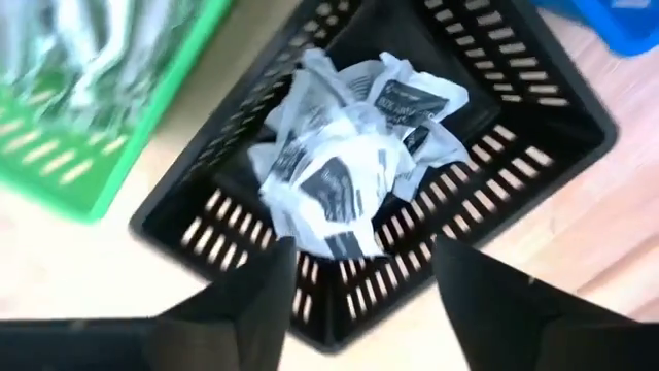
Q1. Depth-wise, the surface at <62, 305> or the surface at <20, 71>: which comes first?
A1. Should be the surface at <20, 71>.

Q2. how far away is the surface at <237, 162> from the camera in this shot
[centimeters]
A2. Depth: 17.2 centimetres.

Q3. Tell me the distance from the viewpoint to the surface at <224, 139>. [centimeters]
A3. About 14.1 centimetres.

